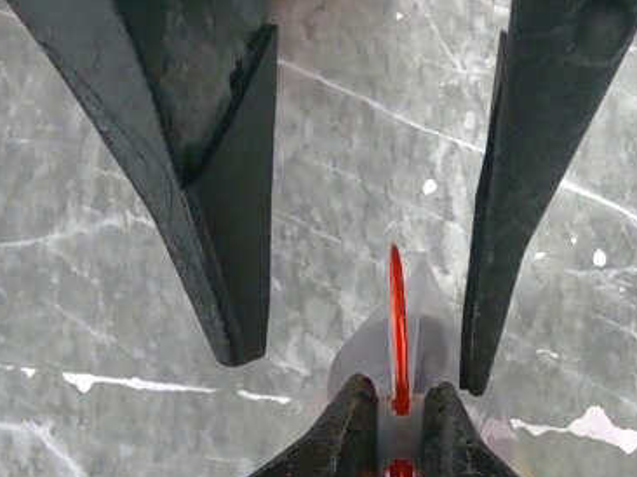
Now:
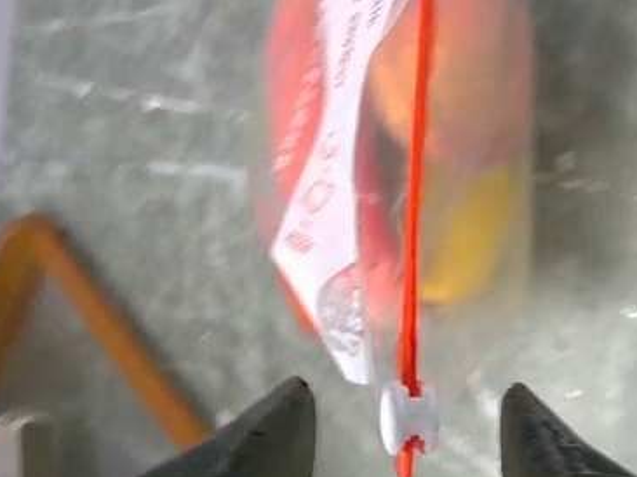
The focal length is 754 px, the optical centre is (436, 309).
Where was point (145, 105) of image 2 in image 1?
out of view
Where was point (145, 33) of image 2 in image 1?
out of view
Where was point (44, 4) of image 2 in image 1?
out of view
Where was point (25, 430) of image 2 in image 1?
out of view
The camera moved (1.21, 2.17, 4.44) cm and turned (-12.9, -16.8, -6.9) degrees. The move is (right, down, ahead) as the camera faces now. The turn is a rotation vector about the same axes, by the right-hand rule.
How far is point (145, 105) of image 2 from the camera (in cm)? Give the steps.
Match in image 1: out of view, so can't triangulate
Depth by eye ~ 48.1 cm
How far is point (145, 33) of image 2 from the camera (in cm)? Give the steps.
Match in image 1: out of view, so can't triangulate
Depth by eye ~ 47.8 cm
